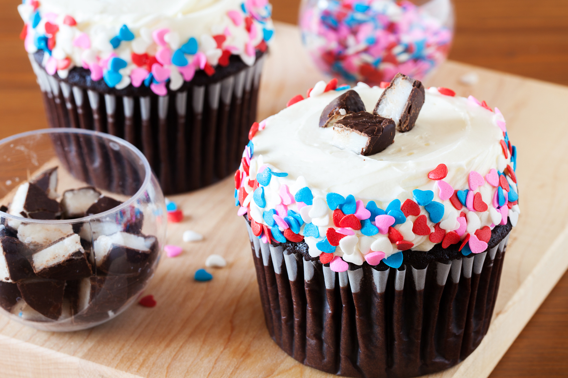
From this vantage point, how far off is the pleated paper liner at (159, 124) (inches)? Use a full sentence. The camera sees the pleated paper liner at (159, 124) at a depth of 12 inches.
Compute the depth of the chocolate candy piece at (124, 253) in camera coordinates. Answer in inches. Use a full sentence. The chocolate candy piece at (124, 253) appears at a camera distance of 10 inches.
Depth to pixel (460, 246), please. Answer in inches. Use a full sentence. In this image, the depth of pixel (460, 246) is roughly 9 inches.
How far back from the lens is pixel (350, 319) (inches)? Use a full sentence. Pixel (350, 319) has a depth from the camera of 10 inches.
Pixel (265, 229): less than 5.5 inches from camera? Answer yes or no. no
